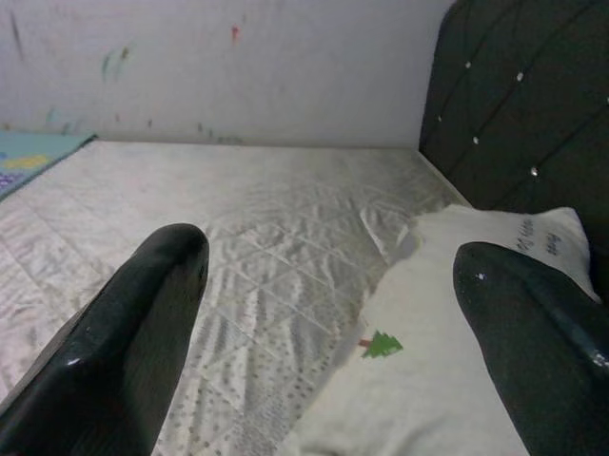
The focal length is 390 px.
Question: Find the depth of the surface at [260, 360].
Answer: Approximately 56.4 centimetres.

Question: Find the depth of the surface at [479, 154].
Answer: Approximately 102.2 centimetres.

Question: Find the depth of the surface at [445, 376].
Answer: Approximately 38.6 centimetres.

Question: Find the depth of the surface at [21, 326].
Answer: Approximately 60.2 centimetres.

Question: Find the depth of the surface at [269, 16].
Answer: Approximately 126.6 centimetres.

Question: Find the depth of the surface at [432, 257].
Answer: Approximately 56.4 centimetres.

